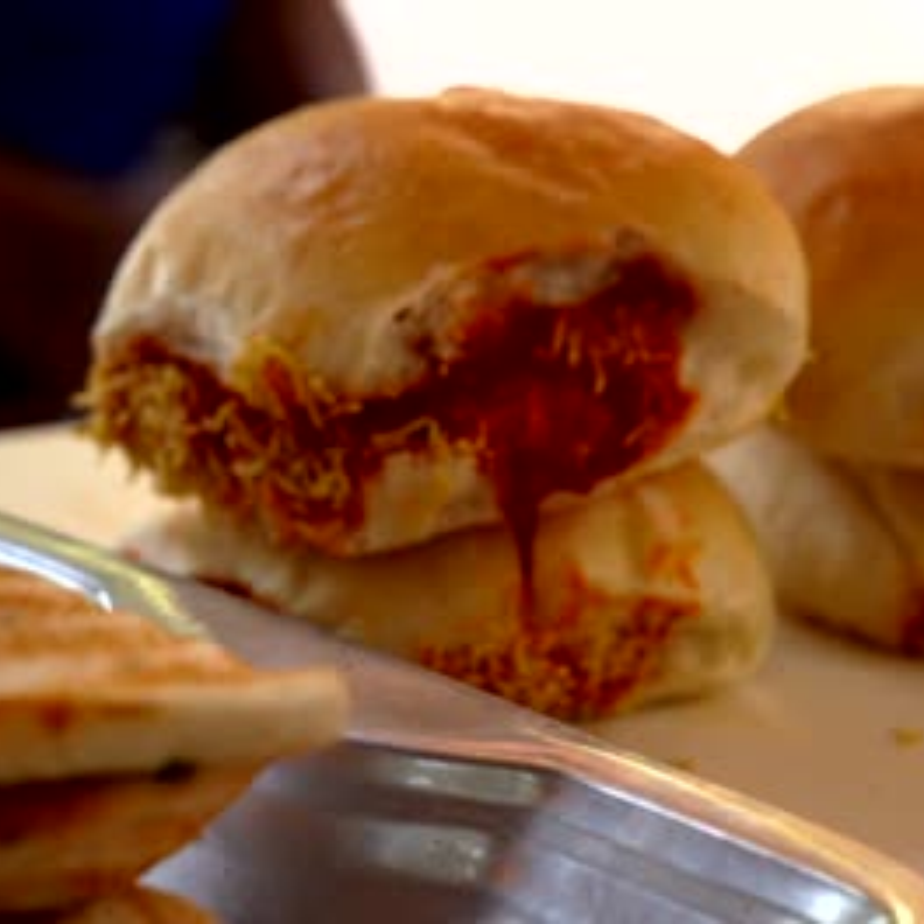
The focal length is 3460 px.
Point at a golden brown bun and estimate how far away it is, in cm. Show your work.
Pixel: (425, 281)
Edges: (96, 344), (789, 239)
Span in pixels = √((789 - 96)² + (344 - 239)²) = 701 px
Actual span ≈ 9.0 cm
Distance from the camera = focal length · actual span / span in pixels = 3460 · 9.0 / 701 = 44.4 cm
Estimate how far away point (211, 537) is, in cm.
46.8
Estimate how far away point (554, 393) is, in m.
0.439
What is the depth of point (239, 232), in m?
0.452
